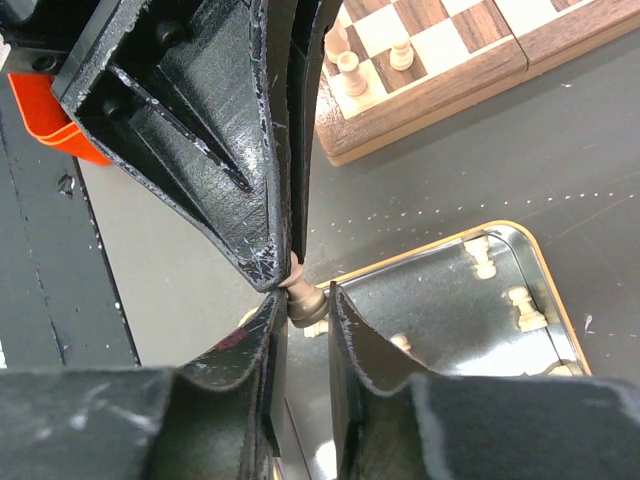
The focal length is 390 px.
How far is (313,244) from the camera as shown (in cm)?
29.2

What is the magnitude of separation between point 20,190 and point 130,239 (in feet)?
0.407

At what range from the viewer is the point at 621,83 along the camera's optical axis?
10.25 inches

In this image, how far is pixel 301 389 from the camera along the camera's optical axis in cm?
27.8

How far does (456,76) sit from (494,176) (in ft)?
0.237

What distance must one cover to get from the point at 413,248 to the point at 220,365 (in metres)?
0.218

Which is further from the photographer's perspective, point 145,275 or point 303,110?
point 145,275

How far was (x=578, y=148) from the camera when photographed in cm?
26.1

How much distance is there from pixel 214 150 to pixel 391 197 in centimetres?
18.9

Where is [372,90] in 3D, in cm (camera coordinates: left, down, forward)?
(-3.6, -10.6, 27.0)

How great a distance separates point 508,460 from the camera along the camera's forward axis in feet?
0.100

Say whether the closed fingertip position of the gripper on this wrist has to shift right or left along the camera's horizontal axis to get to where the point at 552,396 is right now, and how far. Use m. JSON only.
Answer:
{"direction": "right", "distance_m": 0.024}

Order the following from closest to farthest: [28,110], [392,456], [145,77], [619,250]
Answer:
1. [392,456]
2. [145,77]
3. [619,250]
4. [28,110]

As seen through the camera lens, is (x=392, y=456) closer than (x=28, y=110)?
Yes

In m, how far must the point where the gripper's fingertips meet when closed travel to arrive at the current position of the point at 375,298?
0.134

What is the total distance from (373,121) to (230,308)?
0.173 meters

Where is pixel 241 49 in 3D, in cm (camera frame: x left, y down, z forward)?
(2.1, -5.1, 10.2)

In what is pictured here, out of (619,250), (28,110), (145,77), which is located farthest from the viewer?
(28,110)

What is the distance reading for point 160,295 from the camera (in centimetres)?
31.4

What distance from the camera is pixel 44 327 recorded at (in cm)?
32.8

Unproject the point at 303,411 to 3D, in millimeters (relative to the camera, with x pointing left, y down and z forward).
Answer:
(12, 119, 276)

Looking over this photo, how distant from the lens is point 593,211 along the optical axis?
255mm

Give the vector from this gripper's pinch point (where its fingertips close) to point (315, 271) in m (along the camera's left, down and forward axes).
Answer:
(0.000, 0.001, 0.140)

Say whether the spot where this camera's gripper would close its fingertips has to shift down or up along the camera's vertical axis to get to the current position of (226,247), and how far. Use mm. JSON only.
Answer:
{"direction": "up", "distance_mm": 19}

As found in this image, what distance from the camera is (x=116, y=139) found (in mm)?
118

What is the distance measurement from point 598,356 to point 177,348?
0.294 metres

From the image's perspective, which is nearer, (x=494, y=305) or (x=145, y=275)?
(x=494, y=305)
